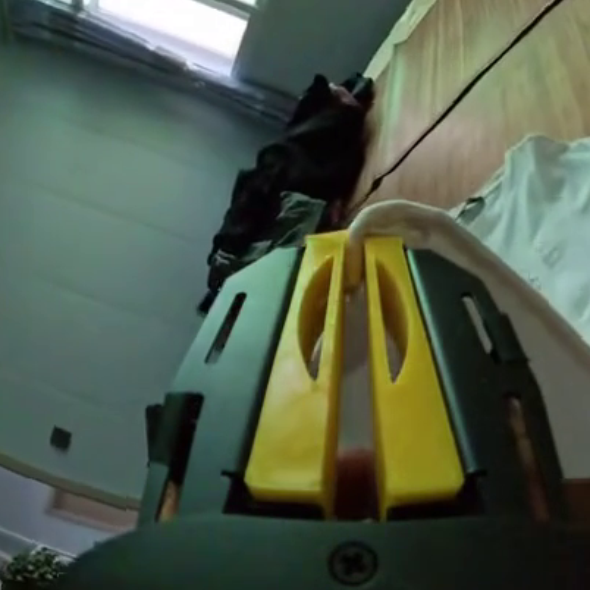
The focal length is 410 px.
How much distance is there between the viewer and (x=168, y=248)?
2518 mm

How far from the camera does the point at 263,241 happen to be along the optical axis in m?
1.336

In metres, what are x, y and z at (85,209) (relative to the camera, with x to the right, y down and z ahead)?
(-1.342, -0.511, 2.415)

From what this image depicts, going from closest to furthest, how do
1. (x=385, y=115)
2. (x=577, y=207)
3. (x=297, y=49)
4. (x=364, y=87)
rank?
1. (x=577, y=207)
2. (x=385, y=115)
3. (x=364, y=87)
4. (x=297, y=49)

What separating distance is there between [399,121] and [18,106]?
9.173 ft

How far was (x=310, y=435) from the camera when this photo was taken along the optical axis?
0.070m

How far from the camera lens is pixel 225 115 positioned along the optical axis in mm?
2861

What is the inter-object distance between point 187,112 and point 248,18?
826 mm

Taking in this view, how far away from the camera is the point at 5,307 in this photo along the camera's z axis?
6.963 feet

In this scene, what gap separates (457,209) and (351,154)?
2.420 feet

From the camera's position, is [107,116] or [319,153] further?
[107,116]

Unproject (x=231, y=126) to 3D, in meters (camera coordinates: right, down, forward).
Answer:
(-0.498, -1.219, 2.851)

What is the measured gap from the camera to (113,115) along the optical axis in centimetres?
260.3

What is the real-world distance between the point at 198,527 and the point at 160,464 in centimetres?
1.9

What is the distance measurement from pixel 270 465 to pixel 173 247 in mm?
2605

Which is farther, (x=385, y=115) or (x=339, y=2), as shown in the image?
(x=339, y=2)

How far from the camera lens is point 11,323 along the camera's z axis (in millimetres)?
2112

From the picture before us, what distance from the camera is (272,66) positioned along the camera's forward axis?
254.4 centimetres

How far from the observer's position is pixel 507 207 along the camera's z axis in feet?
1.645

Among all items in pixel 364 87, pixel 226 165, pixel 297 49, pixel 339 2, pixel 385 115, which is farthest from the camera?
pixel 226 165

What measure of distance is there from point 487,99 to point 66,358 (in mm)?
2372

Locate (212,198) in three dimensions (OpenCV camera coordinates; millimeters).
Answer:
(-569, -635, 2692)

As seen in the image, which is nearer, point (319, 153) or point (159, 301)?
point (319, 153)
